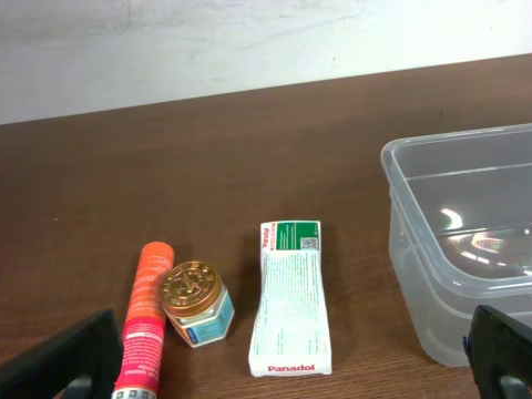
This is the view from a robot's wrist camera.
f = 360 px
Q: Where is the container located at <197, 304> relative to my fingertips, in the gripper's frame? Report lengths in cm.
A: Shift 6.4 centimeters left, 8.9 centimeters down and 10.7 centimeters forward.
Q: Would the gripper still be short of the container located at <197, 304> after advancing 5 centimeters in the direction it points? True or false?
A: True.
